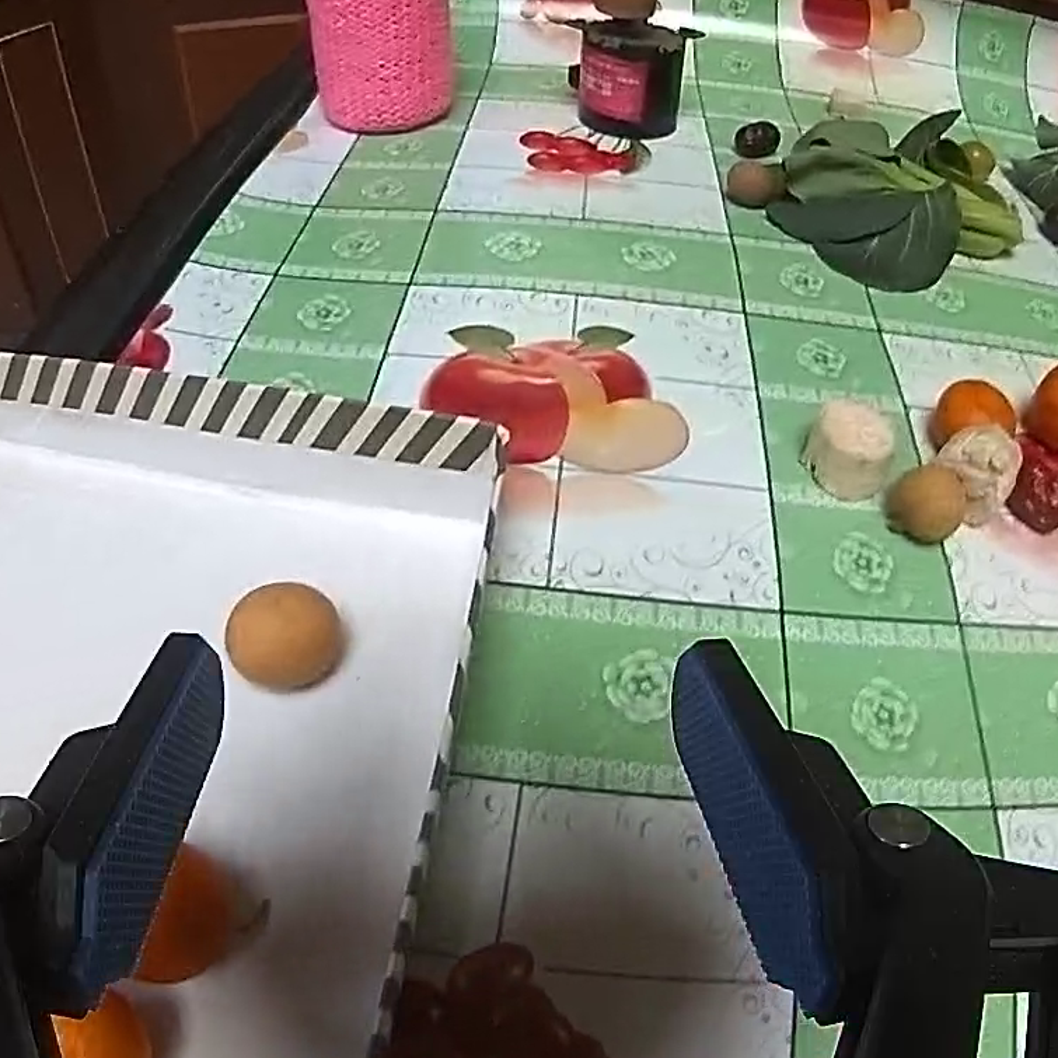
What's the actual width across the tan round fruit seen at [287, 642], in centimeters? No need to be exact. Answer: 3 centimeters
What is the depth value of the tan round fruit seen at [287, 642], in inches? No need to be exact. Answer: 8 inches
